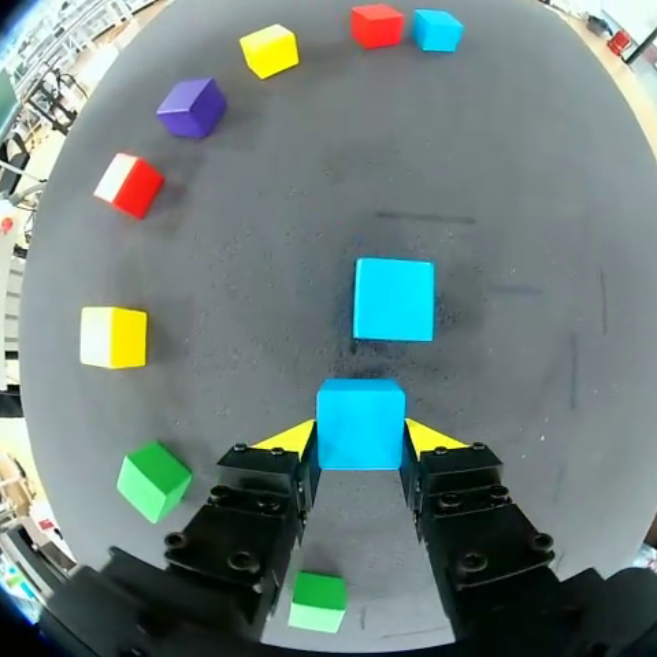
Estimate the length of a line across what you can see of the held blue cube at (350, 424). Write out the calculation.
Actual span ≈ 2.9 cm
Opposite edges: (316, 424), (403, 424)
Span in the image = 403 - 316 = 87 px
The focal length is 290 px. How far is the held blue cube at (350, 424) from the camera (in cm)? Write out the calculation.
Distance from the camera = focal length × actual span / span in the image = 290 × 2.9 / 87 = 9.7 cm
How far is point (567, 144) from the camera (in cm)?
15.2
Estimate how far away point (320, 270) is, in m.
0.14
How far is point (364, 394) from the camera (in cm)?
9.1
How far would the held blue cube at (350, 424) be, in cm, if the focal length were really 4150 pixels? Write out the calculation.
Distance from the camera = focal length × actual span / span in the image = 4150 × 2.9 / 87 = 138.3 cm
